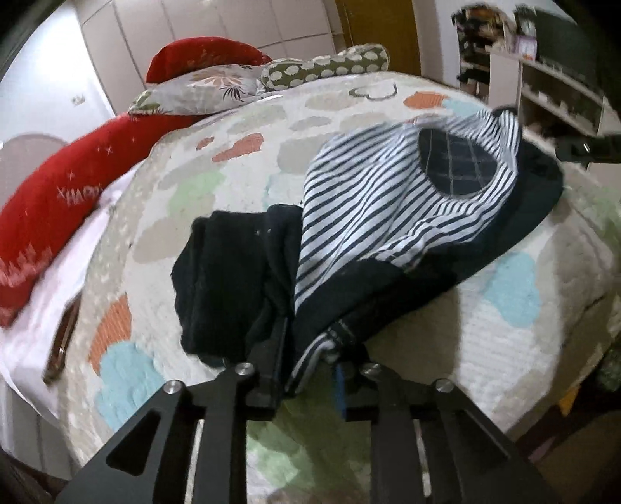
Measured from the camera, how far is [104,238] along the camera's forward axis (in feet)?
0.901

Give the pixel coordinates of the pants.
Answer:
(388, 201)

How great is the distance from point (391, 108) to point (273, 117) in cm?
21.8

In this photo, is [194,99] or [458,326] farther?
[194,99]

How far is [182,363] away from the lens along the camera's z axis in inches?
5.34

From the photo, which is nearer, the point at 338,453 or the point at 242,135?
the point at 338,453

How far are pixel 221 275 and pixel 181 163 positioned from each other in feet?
1.190

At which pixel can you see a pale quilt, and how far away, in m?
(217,162), 0.320 m

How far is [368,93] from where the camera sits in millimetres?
388

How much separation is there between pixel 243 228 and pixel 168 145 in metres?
0.533

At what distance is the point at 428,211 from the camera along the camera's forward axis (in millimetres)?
134

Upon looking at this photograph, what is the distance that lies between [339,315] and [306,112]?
0.401 metres

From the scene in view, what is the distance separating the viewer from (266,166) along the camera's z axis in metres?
0.270

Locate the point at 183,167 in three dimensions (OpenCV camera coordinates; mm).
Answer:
(-217, -161, 352)

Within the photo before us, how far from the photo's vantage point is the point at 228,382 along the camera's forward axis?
0.223 ft

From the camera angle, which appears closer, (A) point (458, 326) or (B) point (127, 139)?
(A) point (458, 326)

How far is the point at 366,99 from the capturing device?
36.6cm

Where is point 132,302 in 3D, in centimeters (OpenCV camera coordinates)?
(-17.0, 4.1, 18.2)

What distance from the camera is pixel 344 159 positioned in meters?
0.148
